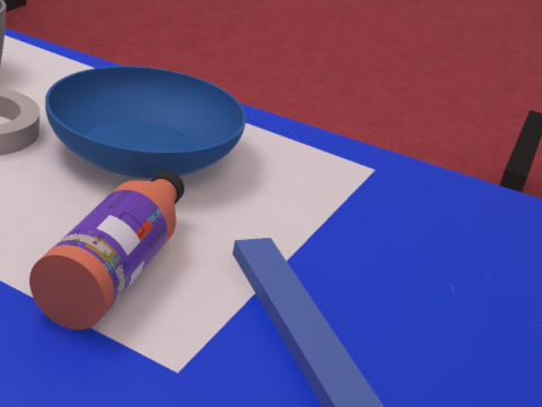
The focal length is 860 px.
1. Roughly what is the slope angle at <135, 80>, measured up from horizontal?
Roughly 70°.
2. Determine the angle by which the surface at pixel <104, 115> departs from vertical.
Roughly 56°.
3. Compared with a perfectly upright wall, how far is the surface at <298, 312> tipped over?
Roughly 90°.
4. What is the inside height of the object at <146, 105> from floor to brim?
Roughly 0.048m.
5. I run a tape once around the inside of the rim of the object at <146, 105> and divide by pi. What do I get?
Roughly 0.197m.
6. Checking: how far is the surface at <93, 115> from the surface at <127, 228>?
Roughly 0.294m.
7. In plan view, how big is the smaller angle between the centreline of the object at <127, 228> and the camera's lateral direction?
Roughly 72°.
